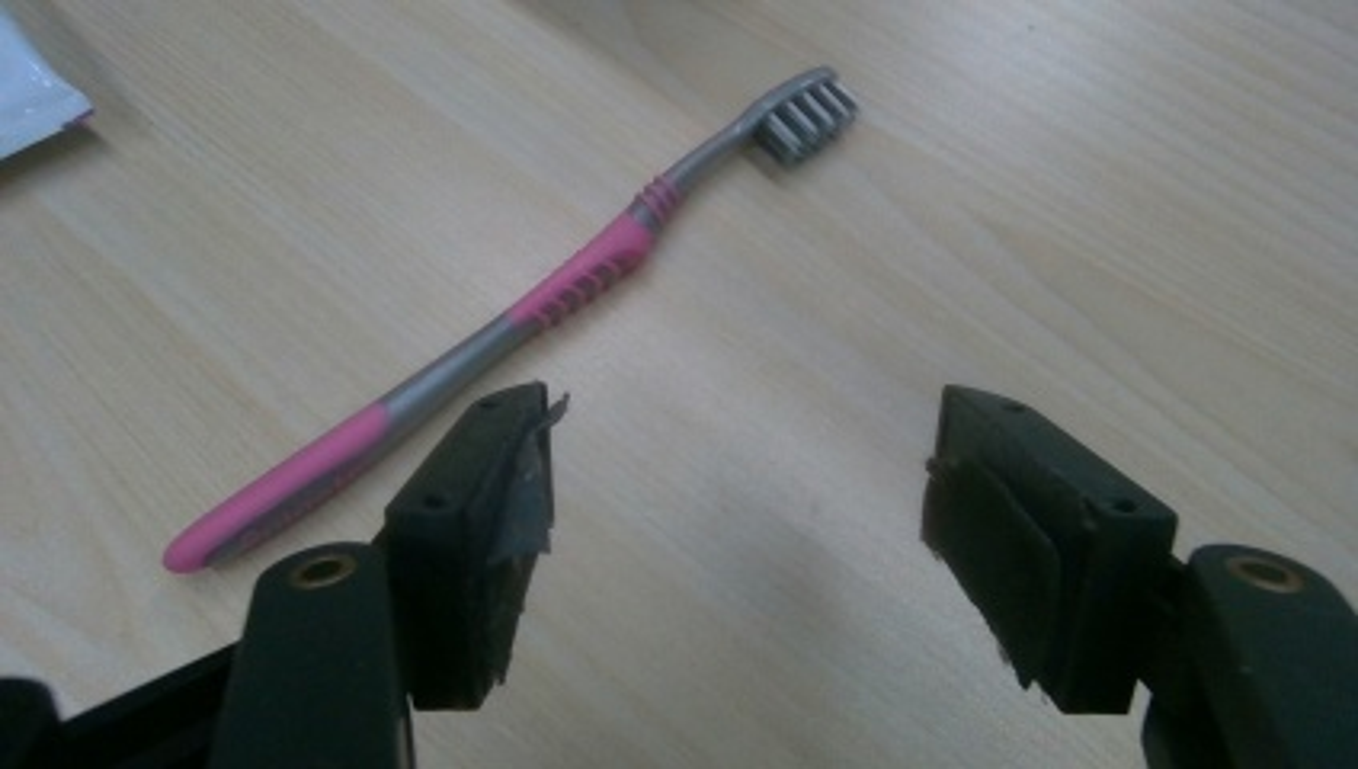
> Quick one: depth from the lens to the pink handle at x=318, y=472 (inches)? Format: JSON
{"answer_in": 6}
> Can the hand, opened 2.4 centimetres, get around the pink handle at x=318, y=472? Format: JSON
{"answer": true}
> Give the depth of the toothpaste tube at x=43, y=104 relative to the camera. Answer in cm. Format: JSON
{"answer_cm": 16}
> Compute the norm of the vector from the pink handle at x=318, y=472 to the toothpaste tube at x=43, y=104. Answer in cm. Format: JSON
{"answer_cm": 12}
